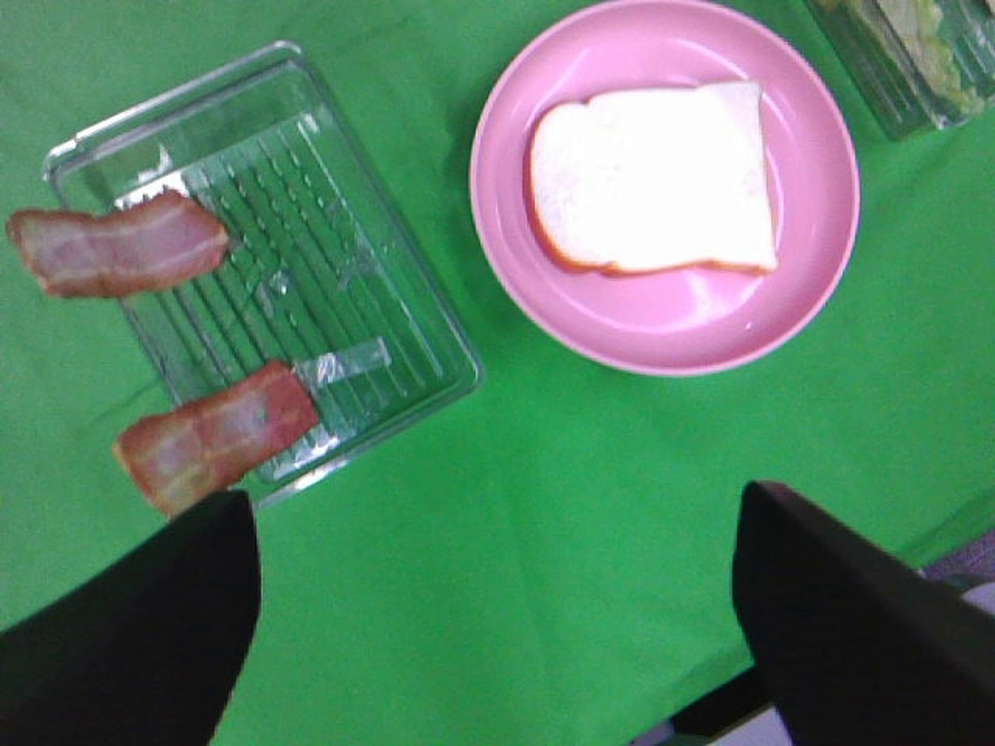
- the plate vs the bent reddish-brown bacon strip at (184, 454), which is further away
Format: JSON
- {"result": "plate"}
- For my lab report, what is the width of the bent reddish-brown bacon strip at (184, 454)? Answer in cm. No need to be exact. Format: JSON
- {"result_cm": 4}
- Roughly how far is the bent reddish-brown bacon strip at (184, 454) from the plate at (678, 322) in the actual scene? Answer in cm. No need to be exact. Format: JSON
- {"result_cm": 26}
